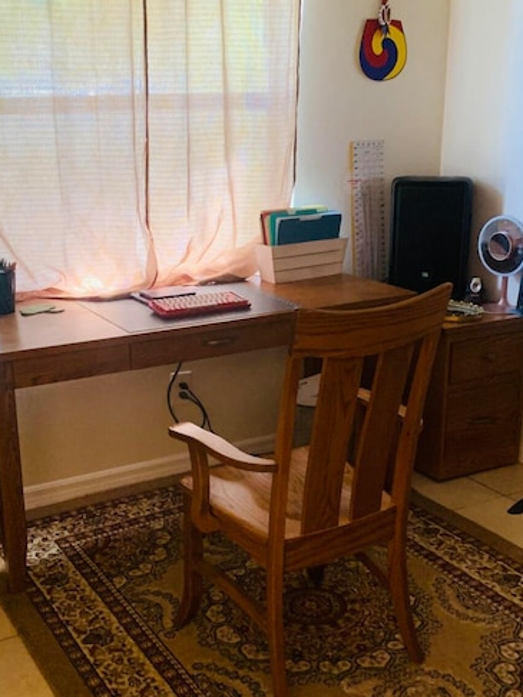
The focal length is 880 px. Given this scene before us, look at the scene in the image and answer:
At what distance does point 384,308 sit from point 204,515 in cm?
74

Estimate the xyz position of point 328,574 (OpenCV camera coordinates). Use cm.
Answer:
(21, 70, 268)

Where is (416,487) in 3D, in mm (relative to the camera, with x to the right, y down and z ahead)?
(585, 526, 3307)

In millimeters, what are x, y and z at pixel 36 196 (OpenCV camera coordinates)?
(-739, -497, 2922)

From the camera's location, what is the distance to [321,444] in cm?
191

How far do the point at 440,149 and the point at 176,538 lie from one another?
1957mm

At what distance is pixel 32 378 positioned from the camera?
246cm

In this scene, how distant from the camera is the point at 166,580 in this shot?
2.63m

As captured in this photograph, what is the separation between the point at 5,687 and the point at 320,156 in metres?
2.23

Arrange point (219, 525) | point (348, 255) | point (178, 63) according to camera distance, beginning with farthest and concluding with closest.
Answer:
point (348, 255)
point (178, 63)
point (219, 525)

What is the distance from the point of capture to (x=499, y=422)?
340 centimetres

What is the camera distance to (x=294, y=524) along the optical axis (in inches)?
80.9

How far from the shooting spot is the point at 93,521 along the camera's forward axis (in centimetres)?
303

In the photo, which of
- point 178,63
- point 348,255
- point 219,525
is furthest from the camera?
point 348,255

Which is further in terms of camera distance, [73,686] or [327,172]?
[327,172]

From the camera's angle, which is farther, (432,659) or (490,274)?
(490,274)

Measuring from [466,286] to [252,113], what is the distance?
43.8 inches

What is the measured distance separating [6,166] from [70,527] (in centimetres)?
121

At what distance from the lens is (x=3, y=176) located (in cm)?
286

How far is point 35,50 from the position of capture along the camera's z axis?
111 inches

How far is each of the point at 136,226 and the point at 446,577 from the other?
1574 mm

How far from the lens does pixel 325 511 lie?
6.60ft
